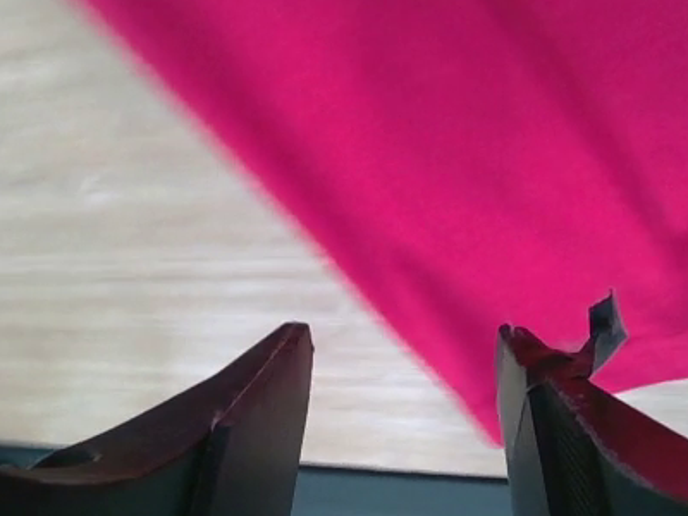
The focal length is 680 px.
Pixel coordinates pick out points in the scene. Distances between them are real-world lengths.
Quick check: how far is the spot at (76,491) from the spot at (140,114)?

roughly 8.0 inches

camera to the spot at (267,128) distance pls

roughly 8.4 inches

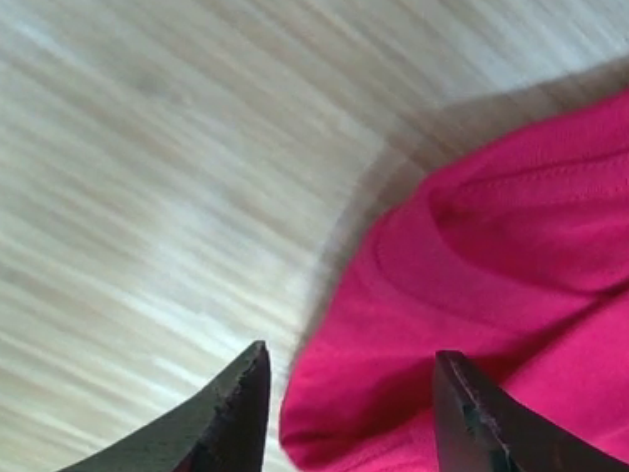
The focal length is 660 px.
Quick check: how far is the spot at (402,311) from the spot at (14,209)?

roughly 3.7 inches

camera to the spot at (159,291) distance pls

roughly 6.7 inches

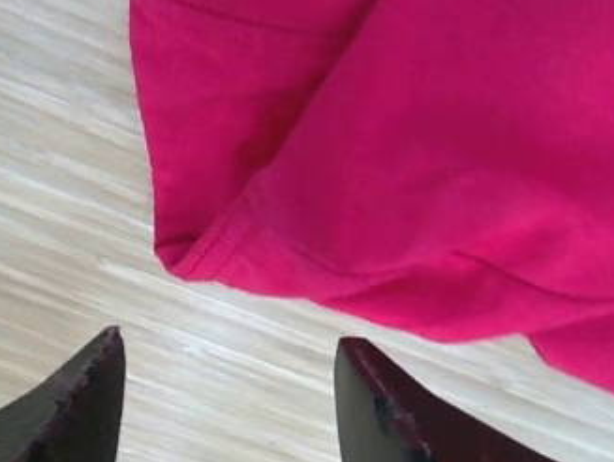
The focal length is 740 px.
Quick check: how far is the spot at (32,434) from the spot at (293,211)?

roughly 3.7 inches

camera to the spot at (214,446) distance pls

roughly 10.2 inches

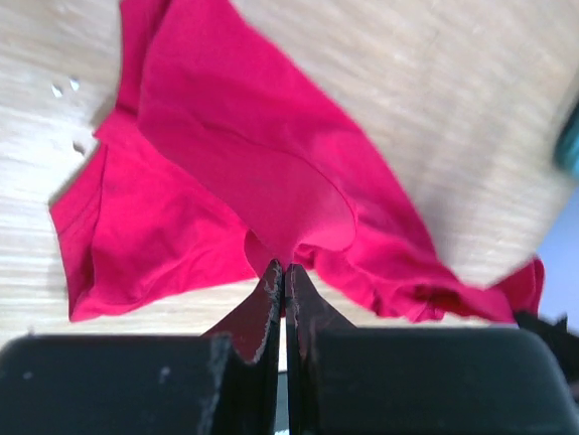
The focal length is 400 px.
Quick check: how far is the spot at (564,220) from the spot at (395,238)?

roughly 19.5 inches

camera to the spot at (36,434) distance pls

roughly 1.1 inches

